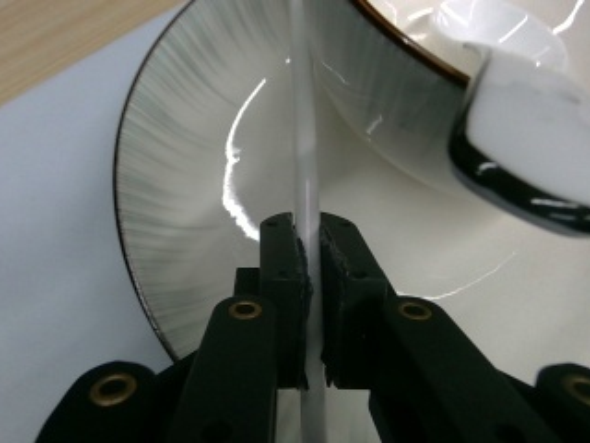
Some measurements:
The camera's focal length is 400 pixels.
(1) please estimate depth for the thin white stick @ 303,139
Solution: about 12.1 cm
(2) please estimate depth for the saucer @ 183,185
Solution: about 12.0 cm
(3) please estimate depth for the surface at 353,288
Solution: about 7.5 cm
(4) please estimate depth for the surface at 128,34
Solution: about 16.4 cm
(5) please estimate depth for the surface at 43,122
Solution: about 14.6 cm
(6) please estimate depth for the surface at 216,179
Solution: about 12.7 cm
